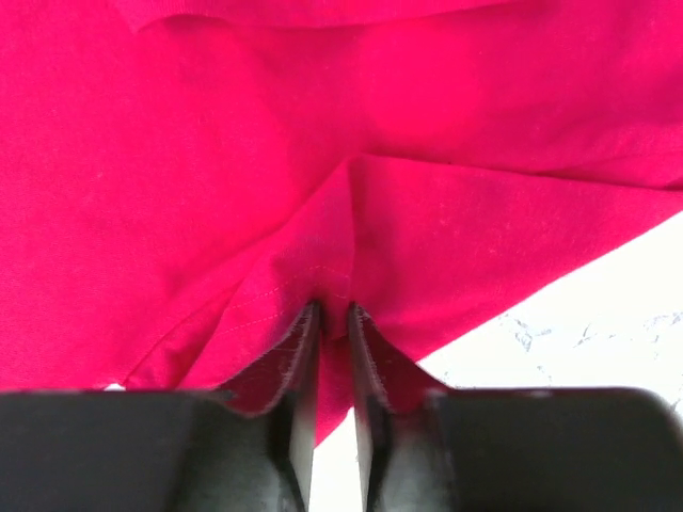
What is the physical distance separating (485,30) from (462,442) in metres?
0.14

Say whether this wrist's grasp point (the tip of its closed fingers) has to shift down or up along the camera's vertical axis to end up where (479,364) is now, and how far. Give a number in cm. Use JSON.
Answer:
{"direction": "down", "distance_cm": 2.0}

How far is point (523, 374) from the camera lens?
15.7 centimetres

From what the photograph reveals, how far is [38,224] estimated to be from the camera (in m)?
0.15

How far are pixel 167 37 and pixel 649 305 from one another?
0.19m

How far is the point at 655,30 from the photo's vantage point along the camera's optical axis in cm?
12.8

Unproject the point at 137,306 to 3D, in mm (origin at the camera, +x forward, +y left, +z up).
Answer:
(153, 75, -18)

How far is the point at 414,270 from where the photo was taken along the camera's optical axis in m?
0.15

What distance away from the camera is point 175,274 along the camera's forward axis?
0.494ft

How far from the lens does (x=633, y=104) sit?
13.4 centimetres

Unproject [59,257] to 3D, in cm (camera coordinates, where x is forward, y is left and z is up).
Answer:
(15.0, 10.2, 0.0)

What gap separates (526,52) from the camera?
0.13 meters

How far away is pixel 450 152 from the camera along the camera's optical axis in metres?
0.14

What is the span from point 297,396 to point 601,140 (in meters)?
0.13

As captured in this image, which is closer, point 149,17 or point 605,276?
point 149,17

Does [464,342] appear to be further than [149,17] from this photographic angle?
Yes

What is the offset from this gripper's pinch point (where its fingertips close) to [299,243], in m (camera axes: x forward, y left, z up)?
(-0.005, 0.012, 0.025)

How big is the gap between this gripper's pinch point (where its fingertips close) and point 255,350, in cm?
3.1

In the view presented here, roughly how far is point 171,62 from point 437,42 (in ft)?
0.28

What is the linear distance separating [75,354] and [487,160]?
0.549 feet

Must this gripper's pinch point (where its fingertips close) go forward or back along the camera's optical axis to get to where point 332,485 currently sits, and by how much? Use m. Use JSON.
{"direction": "forward", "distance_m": 0.023}

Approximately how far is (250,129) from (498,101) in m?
0.08

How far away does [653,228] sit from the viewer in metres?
0.14

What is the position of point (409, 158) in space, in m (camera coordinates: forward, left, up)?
(0.141, -0.024, 0.033)
